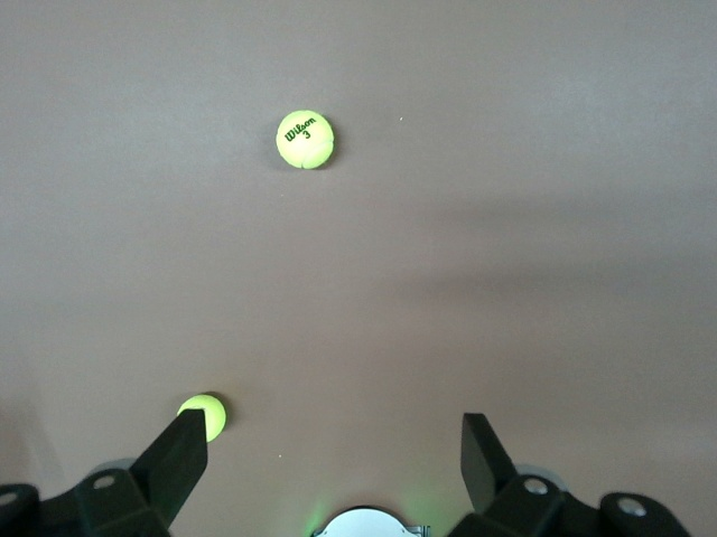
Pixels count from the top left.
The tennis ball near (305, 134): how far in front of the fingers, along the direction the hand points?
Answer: 0.354 metres
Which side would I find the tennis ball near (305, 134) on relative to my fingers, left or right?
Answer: Left
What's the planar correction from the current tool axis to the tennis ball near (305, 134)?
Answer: 0.056 metres to the left / 0.192 metres up
